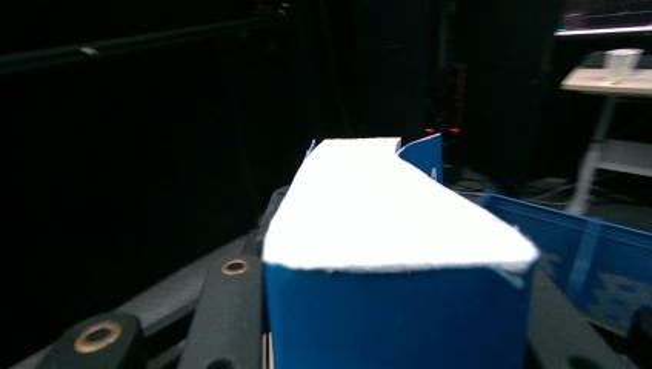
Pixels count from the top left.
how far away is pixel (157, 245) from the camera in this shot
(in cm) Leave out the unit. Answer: 137.3
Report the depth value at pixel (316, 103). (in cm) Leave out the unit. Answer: 146.8
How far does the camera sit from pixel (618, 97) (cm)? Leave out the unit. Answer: 140.0
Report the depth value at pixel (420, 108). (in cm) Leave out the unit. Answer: 155.7
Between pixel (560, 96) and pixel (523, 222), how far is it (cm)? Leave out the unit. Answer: 161.2
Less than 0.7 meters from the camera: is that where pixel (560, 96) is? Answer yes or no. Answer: no
